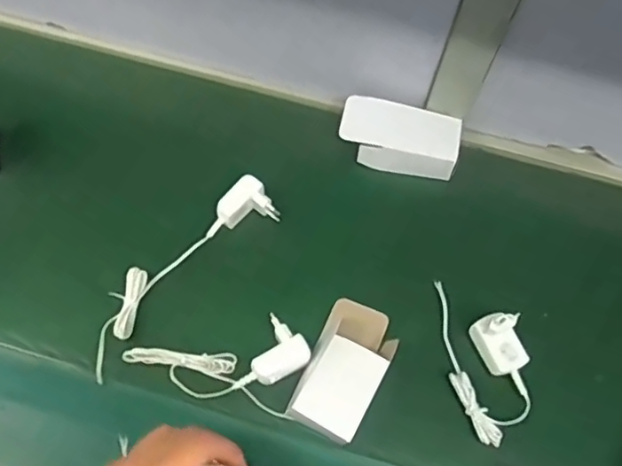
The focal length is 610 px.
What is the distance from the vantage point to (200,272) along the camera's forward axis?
0.83m

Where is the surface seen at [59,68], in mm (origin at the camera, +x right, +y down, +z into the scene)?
(-313, -204, 752)

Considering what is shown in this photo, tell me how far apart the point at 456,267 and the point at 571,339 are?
0.533ft

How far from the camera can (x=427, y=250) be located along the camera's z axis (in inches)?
31.15

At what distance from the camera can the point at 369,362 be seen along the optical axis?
0.61 meters

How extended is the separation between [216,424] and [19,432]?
0.20 meters

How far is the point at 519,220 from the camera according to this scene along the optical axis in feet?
2.48

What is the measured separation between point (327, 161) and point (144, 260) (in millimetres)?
277

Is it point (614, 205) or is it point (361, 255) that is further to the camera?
point (361, 255)

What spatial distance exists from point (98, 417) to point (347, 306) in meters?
0.28

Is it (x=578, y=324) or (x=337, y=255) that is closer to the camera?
(x=578, y=324)

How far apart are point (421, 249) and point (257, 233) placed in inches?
8.76

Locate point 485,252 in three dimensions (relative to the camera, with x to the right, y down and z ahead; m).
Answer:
(0.220, 0.025, 0.762)

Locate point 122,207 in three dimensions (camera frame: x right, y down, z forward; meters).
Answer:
(-0.242, -0.032, 0.778)

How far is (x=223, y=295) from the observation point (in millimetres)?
833

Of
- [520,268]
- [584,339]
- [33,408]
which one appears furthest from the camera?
[520,268]

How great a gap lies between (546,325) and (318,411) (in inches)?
11.25

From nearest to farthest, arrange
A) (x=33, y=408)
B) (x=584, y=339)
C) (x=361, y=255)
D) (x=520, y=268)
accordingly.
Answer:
(x=33, y=408)
(x=584, y=339)
(x=520, y=268)
(x=361, y=255)

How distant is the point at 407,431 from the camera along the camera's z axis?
735 mm

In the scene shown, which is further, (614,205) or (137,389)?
(614,205)

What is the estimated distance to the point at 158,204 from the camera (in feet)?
2.60

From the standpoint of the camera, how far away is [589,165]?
74.8cm

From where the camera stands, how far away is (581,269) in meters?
0.70
